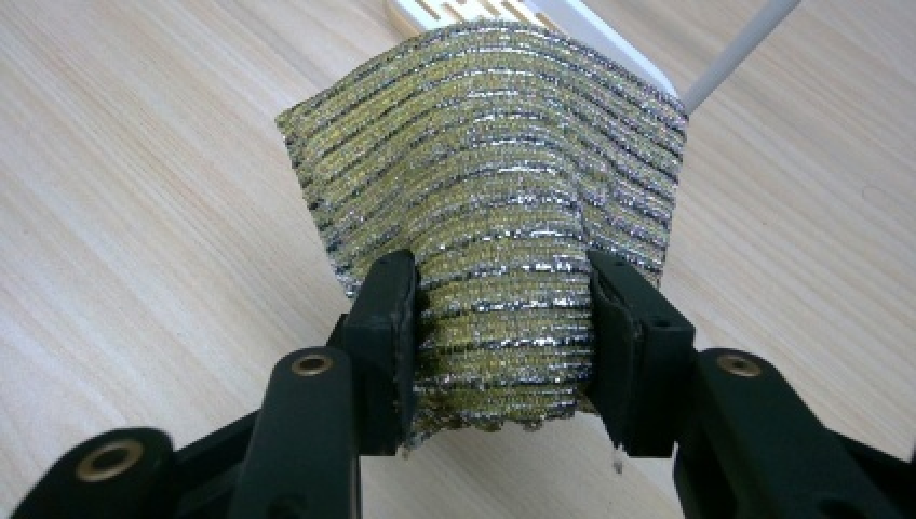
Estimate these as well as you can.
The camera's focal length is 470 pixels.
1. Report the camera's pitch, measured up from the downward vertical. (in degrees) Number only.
22
